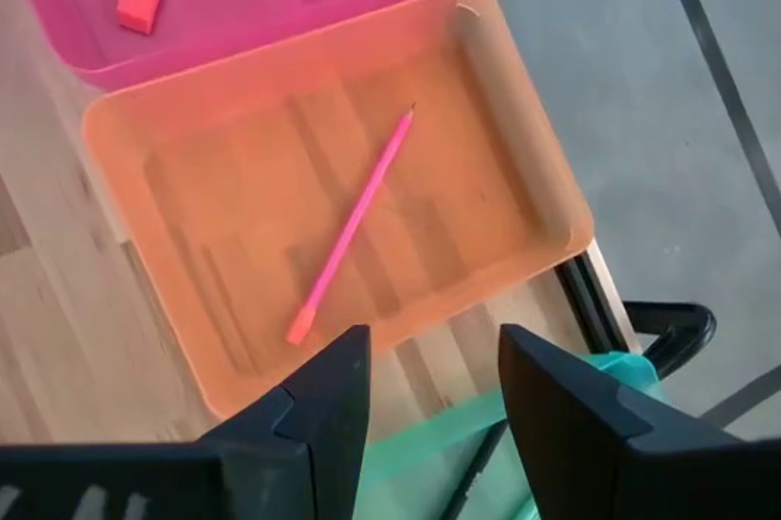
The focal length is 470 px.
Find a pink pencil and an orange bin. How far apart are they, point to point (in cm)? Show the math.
Pink pencil: at (302, 325), depth ≈ 31.7 cm
Orange bin: at (236, 144), depth ≈ 32.3 cm
Gap across the image ≈ 13.1 cm
Depth gap = 32.3 - 31.7 = 0.6 cm
Straight-line distance = sqrt(gap across the image^2 + depth gap^2) = sqrt(13.1^2 + 0.6^2) = 13.1 cm
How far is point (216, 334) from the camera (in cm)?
31.1
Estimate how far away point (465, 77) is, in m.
0.360
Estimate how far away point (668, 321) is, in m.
0.381
